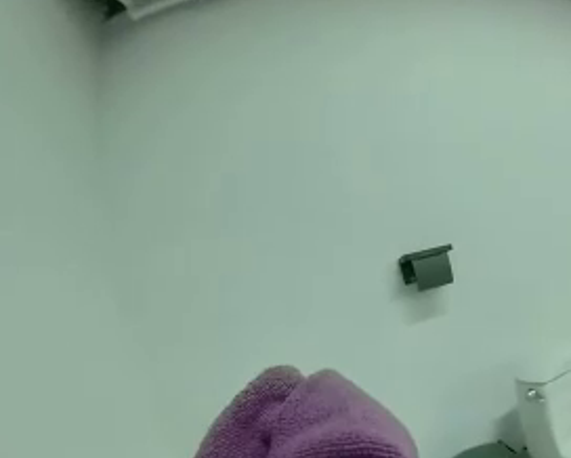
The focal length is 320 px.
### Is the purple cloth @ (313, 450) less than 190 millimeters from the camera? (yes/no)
yes

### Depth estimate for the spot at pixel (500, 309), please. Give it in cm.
100.7 centimeters

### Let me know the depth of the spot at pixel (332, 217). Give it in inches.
46.9 inches

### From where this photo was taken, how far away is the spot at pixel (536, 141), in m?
1.149 meters

